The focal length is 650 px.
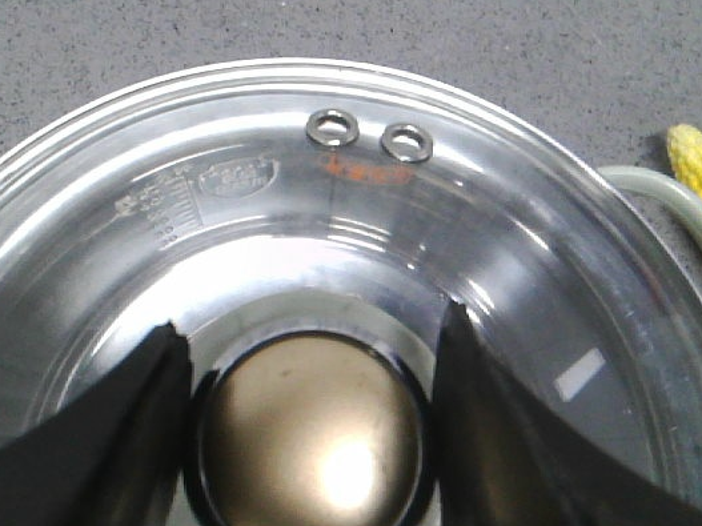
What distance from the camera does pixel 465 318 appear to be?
0.121 meters

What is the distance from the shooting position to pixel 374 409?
113mm

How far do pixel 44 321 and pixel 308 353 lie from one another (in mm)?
119

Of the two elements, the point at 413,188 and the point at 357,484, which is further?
the point at 413,188

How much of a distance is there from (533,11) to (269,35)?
162 mm

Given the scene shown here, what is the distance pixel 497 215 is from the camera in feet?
0.693

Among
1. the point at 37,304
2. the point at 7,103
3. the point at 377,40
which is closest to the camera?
the point at 37,304

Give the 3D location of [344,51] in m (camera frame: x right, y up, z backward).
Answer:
(-0.004, 0.124, -0.378)

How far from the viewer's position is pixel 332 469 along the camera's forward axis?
0.109 metres

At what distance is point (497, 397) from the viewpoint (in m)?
0.098

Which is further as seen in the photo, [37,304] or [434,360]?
[37,304]

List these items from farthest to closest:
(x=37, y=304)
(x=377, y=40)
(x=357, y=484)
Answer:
1. (x=377, y=40)
2. (x=37, y=304)
3. (x=357, y=484)

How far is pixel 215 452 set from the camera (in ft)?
0.362

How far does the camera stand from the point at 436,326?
0.223m

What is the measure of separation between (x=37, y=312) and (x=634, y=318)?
0.584ft

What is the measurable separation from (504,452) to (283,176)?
0.467ft

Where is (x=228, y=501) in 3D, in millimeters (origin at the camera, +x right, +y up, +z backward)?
(-20, -39, -108)

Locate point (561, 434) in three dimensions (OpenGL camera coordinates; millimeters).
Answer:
(27, -22, -88)

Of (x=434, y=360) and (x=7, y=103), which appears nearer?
(x=434, y=360)

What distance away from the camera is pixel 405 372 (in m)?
0.118

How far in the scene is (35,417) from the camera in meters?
0.200

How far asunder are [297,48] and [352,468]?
312 mm
